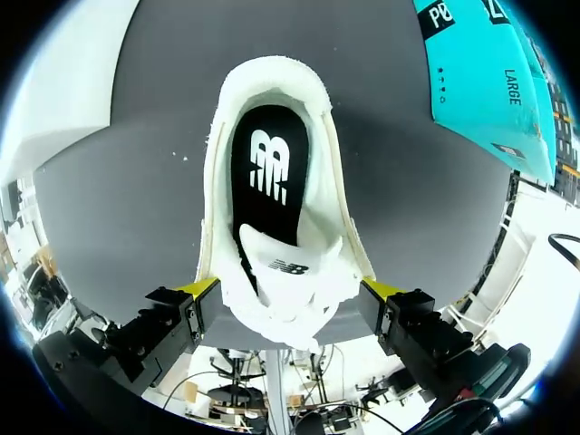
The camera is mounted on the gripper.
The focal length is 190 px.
How far back from the lens is the shoe seen at (273, 109)? A rough figure will do.
Roughly 12 centimetres
How big is the depth gap between the spot at pixel (396, 130) and the black insole seen at (269, 177)? A rough figure will do.
Roughly 3 centimetres
Give me the depth of the spot at pixel (238, 179). A rough figure will do.
Roughly 14 centimetres
distance from camera to the spot at pixel (278, 373)? A rough figure will do.
Roughly 70 centimetres
What's the as-the-crow-flies distance from the shoe seen at (273, 109) to the black insole seen at (269, 177)? A rough figure will do.
Roughly 5 centimetres
